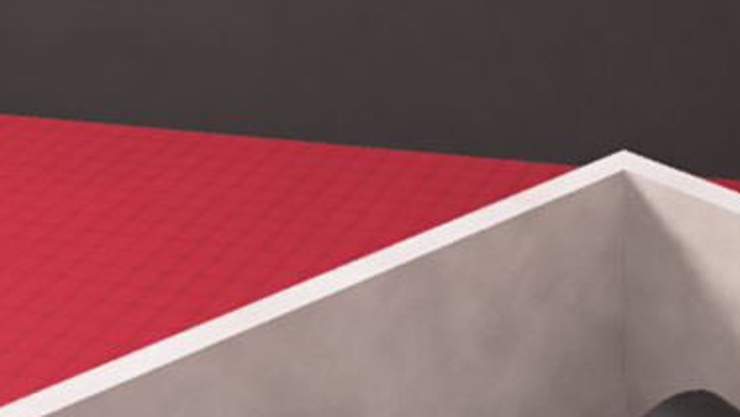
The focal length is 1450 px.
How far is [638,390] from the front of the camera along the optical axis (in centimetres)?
61.3

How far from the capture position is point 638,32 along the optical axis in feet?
3.240

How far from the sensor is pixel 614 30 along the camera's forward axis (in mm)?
994

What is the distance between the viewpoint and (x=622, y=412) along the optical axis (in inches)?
24.52

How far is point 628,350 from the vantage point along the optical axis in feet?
2.001

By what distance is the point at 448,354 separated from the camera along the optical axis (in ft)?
1.791

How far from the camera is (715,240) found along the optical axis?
0.545m

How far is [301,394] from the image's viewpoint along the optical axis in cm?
50.7
